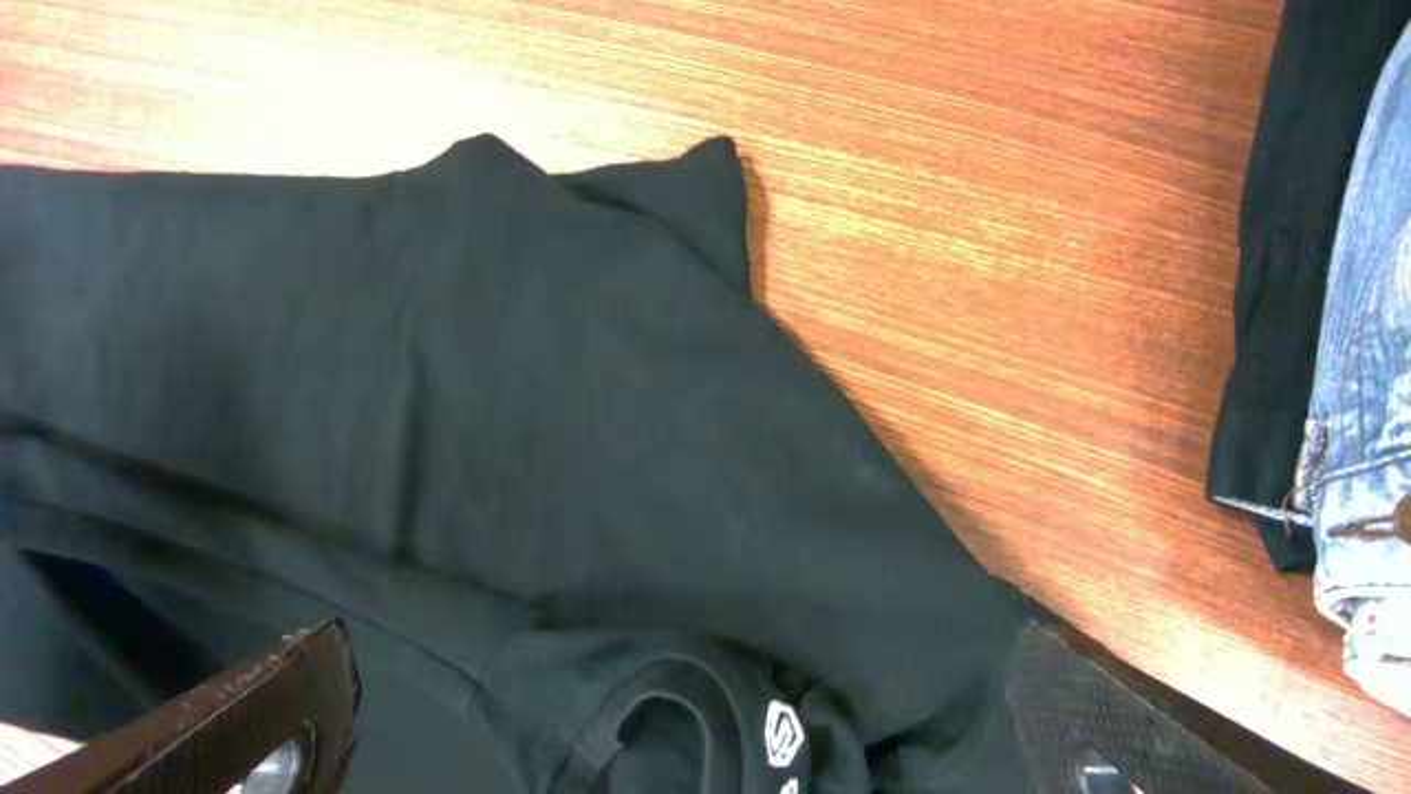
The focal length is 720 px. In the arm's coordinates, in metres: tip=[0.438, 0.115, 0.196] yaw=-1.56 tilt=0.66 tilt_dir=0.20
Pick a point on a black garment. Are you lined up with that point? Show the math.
Black garment: at (413, 400)
Where the gripper would land, going straight down: (770, 586)
Offset right in the image ≈ -0.168 m
Offset up in the image ≈ 0.083 m
Image right, in the arm's axes = (cos(yaw), sin(yaw)) = (cos(-1.56), sin(-1.56)) = (0.011, -1.000)
Image up, in the arm's axes = (-sin(yaw), cos(yaw)) = (1.000, 0.011)
Move = offset right × image right + offset up × image up = -0.168 × (0.011, -1.000) + 0.083 × (1.000, 0.011) = (0.081, 0.169) m
Target = tip + move = (0.438, 0.115) + (0.081, 0.169) = (0.519, 0.284) m
Length of the move = √(0.081² + 0.169²) = 0.187 m
Lined up (within 0.02 m)? 0.187 ≥ 0.02, so no
